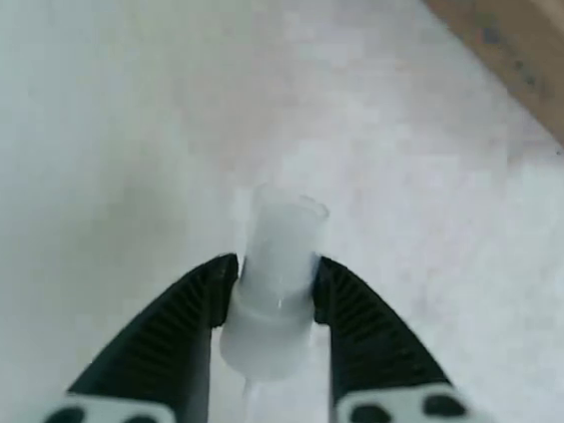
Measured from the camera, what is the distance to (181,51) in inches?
6.65

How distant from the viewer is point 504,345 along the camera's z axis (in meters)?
0.19

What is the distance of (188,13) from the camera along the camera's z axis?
0.546 feet

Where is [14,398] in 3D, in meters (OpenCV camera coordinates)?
(-0.115, 0.081, 0.198)

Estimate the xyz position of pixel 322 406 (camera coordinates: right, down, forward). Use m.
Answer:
(0.018, 0.084, 0.195)

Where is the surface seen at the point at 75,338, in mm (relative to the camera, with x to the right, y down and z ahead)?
(-86, 53, 192)

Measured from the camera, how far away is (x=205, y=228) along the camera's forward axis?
18.2 cm

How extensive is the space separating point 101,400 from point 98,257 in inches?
4.59

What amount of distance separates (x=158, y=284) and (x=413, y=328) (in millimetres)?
108

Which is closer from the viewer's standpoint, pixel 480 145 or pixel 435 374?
pixel 435 374

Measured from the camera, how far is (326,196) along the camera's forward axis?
0.18 metres

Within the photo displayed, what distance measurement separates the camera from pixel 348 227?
181 mm

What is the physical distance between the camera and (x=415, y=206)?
0.586ft

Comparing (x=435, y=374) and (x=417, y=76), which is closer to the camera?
(x=435, y=374)

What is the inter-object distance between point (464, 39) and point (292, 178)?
8.0 centimetres

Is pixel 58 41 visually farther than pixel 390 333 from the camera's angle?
Yes

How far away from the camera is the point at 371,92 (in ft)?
0.56

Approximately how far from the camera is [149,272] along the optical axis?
0.610ft

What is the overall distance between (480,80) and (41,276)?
0.19 metres

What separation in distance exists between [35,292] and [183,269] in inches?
2.42

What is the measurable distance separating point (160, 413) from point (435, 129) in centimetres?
14.2
